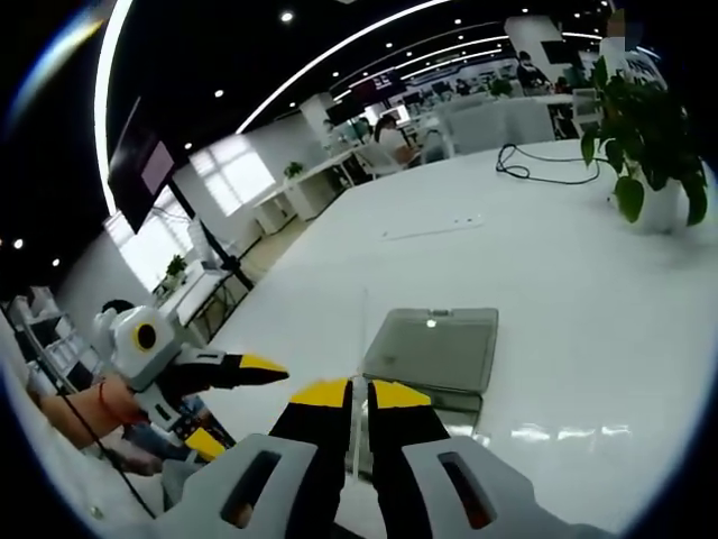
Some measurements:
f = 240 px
1. State how much farther from the camera pixel 231,229 is than pixel 496,370. [cm] Round it. Write numbers in words.
four hundred eighteen centimetres
2. What's nearer the camera in this picture, pixel 189,228 or pixel 208,215?
pixel 189,228
3. nearer the camera? pixel 303,102 or pixel 323,217
pixel 323,217
4. Pixel 180,231 — depth? [cm] Round it. Write numbers in words.
three hundred sixty-three centimetres
